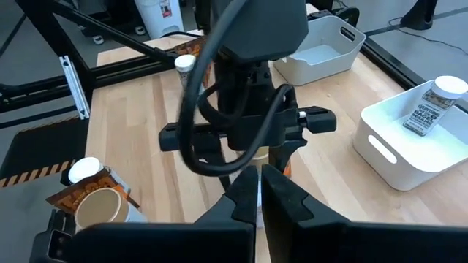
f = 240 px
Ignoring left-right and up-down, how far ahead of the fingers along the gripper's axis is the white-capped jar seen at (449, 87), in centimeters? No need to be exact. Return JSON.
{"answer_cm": 28}
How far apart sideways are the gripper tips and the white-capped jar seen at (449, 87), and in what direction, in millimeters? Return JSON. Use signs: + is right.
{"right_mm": 333}
